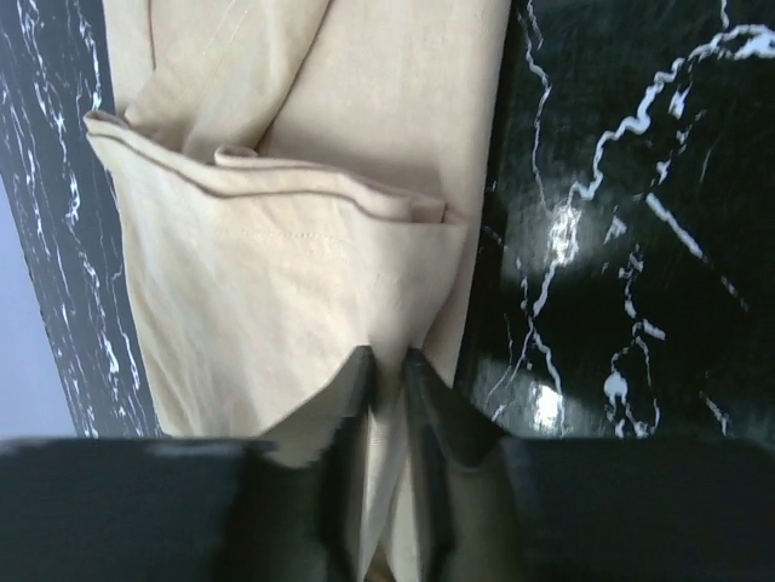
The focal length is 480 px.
Input: Give me the fingertip distance to the tan cloth near x=316, y=247.
Output: Roughly 0.049 meters
